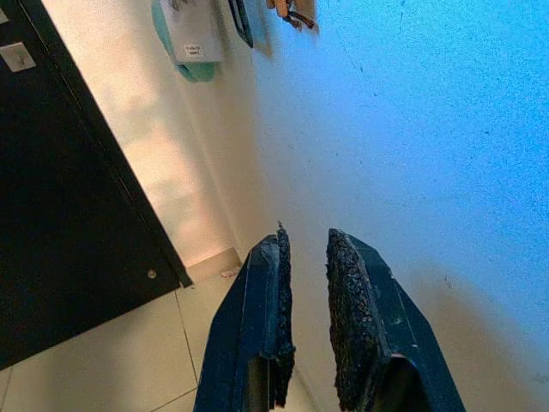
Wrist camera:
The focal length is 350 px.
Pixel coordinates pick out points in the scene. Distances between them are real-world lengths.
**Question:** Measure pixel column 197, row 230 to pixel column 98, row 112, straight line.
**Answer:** The 3D distance between pixel column 197, row 230 and pixel column 98, row 112 comes to 43.5 centimetres.

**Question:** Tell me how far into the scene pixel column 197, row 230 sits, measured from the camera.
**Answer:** From where the picture was taken, pixel column 197, row 230 is about 108.2 centimetres away.

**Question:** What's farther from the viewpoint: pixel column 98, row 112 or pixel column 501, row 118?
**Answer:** Ranking pixel column 98, row 112 and pixel column 501, row 118 by depth, the farther comes out as pixel column 98, row 112.

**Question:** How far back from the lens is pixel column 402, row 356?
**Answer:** Pixel column 402, row 356 appears at a camera distance of 6.7 centimetres.

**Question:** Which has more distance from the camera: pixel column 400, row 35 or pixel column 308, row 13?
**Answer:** For pixel column 308, row 13 versus pixel column 400, row 35, the deeper object is pixel column 308, row 13.

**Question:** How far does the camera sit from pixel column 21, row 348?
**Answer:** Relative to the camera, pixel column 21, row 348 sits at a depth of 109.3 centimetres.

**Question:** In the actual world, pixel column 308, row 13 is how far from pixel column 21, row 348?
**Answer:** From pixel column 308, row 13 to pixel column 21, row 348 it is 133.9 centimetres.

